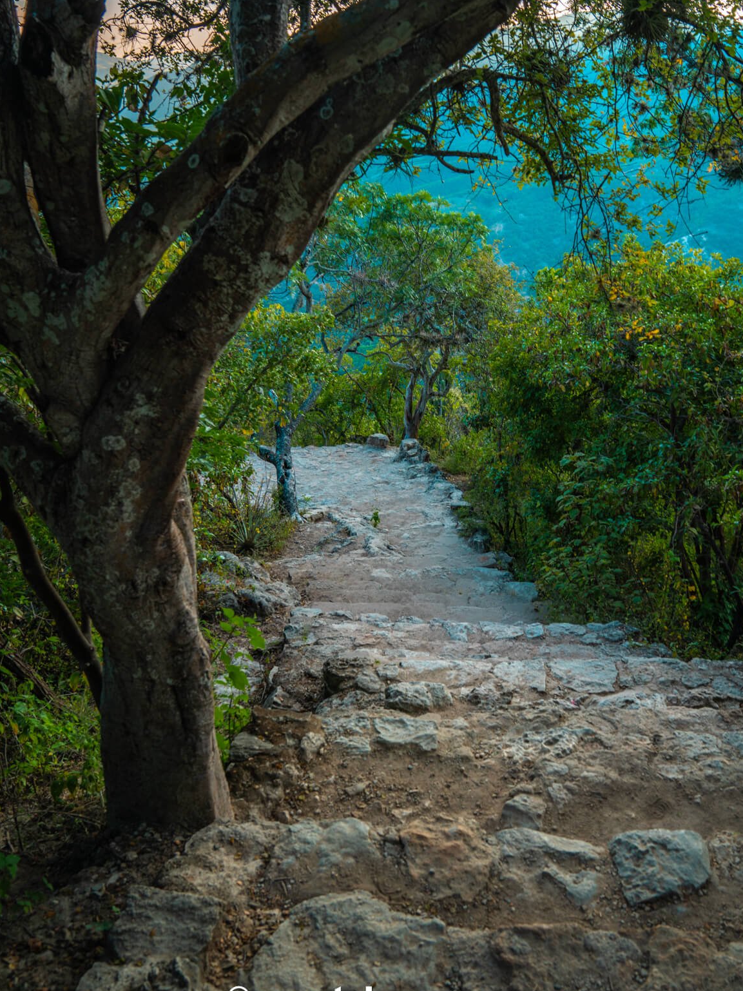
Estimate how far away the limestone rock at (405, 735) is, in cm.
325.2
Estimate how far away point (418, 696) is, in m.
3.633
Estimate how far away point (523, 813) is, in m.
2.748
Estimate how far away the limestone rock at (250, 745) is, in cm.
307.0
